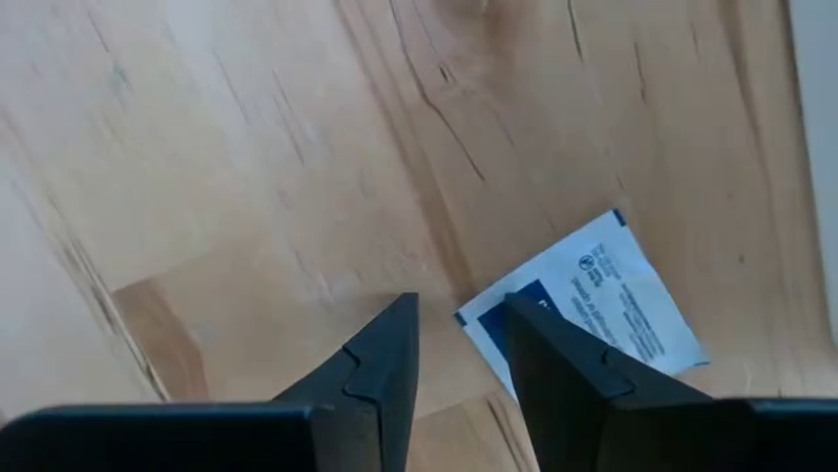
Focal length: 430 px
> how much to nudge the hand left or right for the square packet seen at x=591, y=308
(Unit: inches) Use signs: + is right.
1.2
